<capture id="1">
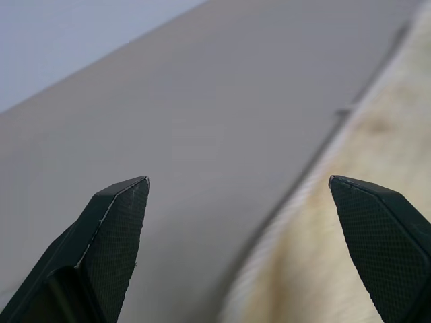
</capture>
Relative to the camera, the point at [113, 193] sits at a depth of 0.078 m.
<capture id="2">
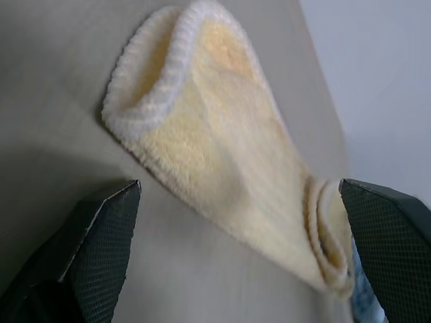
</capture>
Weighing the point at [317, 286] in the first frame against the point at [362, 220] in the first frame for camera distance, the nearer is the point at [362, 220] in the first frame.
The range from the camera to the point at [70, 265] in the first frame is 0.057 m.
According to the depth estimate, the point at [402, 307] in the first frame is 0.064 m from the camera.
